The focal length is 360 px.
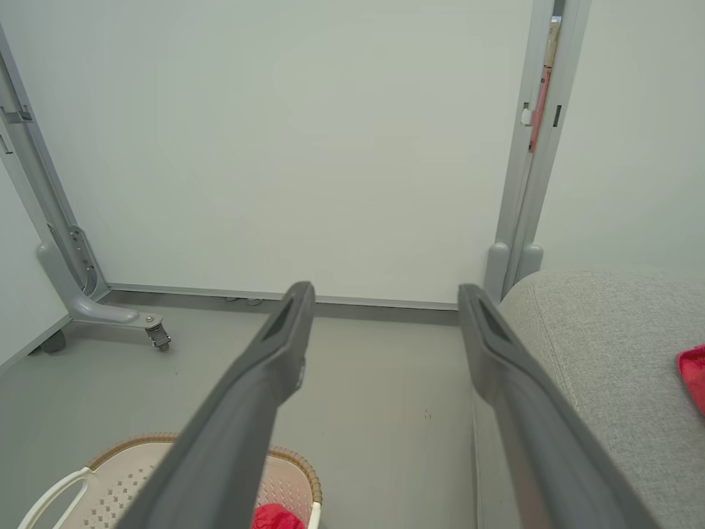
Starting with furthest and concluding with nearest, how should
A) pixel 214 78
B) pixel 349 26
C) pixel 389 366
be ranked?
pixel 389 366 > pixel 214 78 > pixel 349 26

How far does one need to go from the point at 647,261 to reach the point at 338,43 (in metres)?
0.71

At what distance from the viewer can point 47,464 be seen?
2.021 ft

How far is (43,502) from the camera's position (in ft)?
1.27

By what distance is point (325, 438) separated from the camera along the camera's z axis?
626 mm

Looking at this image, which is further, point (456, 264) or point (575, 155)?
point (456, 264)

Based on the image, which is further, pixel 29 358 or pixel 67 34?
pixel 29 358

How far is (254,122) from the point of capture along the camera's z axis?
0.69 meters

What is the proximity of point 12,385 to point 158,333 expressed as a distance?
316 mm

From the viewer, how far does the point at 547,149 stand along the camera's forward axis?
24.36 inches

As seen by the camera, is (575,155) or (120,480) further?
(575,155)

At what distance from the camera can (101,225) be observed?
0.87 metres

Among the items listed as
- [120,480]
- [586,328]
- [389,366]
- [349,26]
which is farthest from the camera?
[389,366]

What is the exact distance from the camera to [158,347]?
2.686 feet

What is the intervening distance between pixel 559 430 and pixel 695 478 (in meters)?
0.24

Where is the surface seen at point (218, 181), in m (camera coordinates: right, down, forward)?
(-0.275, -0.171, 0.760)

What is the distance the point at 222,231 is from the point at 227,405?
0.80 meters

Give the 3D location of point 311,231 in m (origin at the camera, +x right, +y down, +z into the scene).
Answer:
(-0.086, -0.071, 0.780)

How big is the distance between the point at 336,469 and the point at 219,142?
0.63 m

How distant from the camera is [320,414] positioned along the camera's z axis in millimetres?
670

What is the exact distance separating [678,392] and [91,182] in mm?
1029

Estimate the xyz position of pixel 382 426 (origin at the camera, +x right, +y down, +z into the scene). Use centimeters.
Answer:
(5.3, 28.8, 63.8)

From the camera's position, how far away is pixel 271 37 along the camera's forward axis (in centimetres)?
61.4
